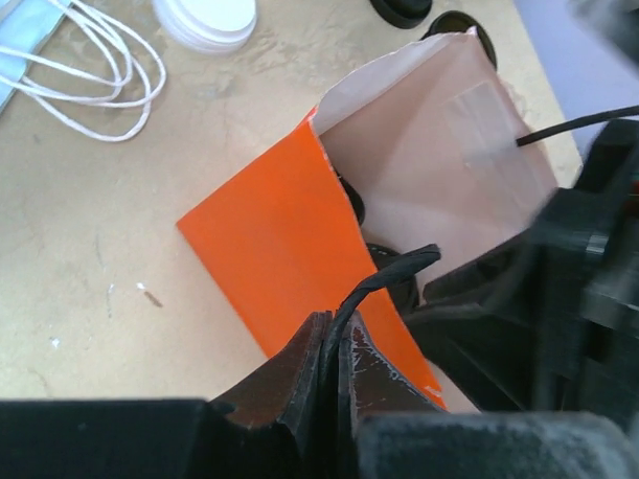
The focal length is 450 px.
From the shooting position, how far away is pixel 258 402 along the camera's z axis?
0.252ft

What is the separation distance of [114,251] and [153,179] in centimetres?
6.8

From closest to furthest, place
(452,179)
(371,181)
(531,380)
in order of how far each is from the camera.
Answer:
(531,380) → (452,179) → (371,181)

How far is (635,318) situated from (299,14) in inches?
18.29

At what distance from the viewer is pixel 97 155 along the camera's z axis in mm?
382

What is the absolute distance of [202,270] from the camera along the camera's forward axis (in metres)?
0.407

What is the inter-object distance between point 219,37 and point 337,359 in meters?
0.384

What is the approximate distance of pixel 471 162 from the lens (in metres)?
0.267

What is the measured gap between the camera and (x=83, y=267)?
369 millimetres

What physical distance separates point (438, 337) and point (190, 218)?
0.795 feet

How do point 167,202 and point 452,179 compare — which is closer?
point 452,179

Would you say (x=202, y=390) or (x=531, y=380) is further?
(x=202, y=390)

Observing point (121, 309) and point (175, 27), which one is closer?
point (121, 309)

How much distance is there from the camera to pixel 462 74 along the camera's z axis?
23.7 centimetres

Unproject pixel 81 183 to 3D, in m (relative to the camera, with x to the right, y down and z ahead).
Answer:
(-0.189, -0.045, 0.375)

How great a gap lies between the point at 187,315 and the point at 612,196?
1.158 feet

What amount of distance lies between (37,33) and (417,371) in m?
0.379

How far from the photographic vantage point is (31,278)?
0.355m

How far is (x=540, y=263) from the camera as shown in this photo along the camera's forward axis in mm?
116

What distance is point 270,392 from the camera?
8.2 cm

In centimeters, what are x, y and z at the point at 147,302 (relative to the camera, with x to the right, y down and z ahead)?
(-14.1, 5.3, 38.6)

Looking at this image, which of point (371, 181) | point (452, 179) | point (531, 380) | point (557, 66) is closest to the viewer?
point (531, 380)

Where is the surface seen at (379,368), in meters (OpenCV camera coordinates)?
(0.013, 0.027, 0.094)
